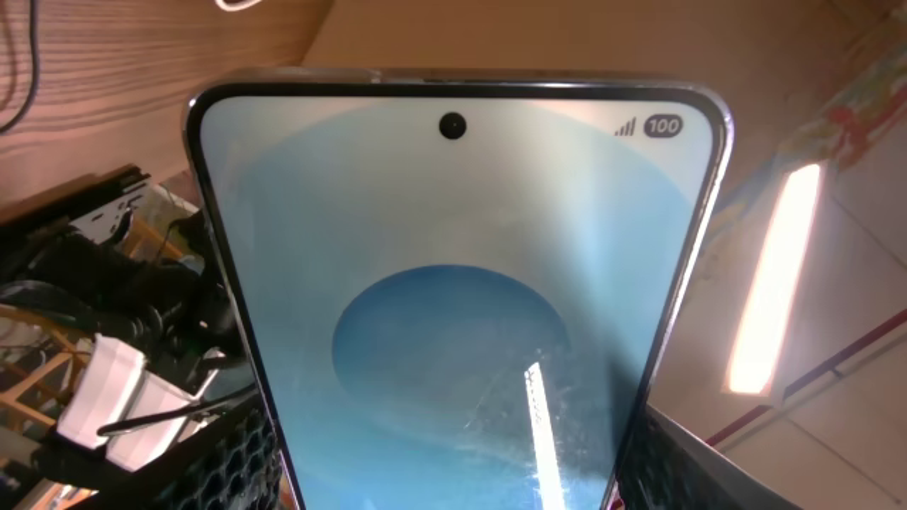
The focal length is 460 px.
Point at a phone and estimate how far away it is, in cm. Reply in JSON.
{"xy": [458, 220], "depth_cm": 6.7}
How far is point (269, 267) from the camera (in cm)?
7.3
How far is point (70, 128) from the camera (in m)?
0.40
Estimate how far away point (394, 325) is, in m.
0.08
